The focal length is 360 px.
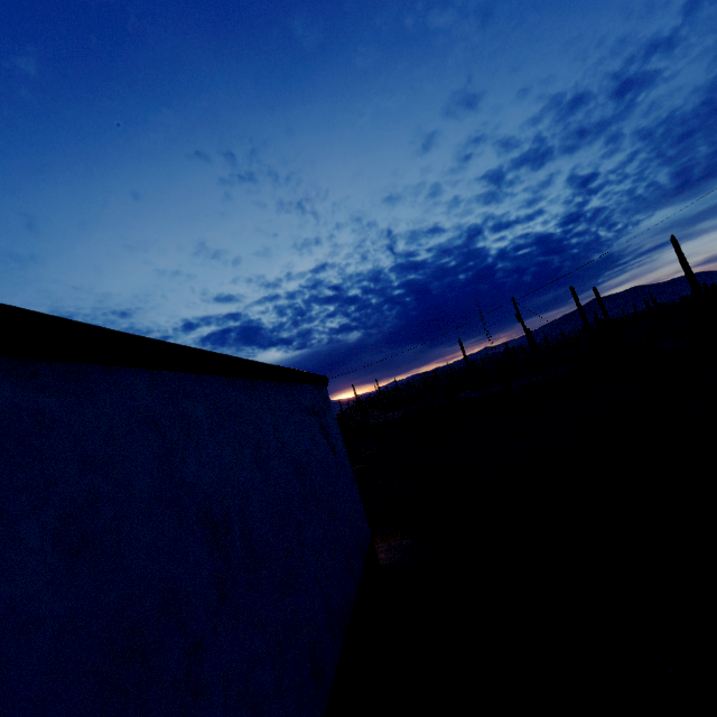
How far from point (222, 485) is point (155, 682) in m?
1.55

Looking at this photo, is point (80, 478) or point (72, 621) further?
point (80, 478)

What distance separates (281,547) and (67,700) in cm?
272

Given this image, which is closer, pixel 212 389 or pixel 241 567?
pixel 241 567

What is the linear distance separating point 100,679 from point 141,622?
0.34m

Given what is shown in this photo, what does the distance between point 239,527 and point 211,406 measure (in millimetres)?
1273

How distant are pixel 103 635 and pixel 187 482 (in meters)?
1.19

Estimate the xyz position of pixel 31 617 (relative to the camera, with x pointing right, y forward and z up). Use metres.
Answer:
(-1.57, 1.72, -1.24)

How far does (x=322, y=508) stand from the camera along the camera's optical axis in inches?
245

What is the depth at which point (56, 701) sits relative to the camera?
171 cm

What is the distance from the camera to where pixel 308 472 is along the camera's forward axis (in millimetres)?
6156

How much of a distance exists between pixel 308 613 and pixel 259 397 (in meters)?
2.83

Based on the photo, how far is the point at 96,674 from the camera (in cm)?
192

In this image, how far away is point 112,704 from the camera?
194 cm

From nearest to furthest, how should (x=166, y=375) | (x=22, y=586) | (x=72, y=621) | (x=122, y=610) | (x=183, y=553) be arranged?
1. (x=22, y=586)
2. (x=72, y=621)
3. (x=122, y=610)
4. (x=183, y=553)
5. (x=166, y=375)

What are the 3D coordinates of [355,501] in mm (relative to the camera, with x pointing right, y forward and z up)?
(-68, 8734, -3480)

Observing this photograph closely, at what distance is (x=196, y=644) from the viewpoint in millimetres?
2625

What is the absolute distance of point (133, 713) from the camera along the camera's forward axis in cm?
204

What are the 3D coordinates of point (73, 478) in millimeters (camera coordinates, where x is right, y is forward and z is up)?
(-1699, 2137, -718)

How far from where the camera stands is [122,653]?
2082 millimetres

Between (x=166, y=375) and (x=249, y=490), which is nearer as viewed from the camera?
(x=166, y=375)

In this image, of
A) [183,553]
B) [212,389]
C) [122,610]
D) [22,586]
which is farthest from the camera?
[212,389]

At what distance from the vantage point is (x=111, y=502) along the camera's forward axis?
233 cm
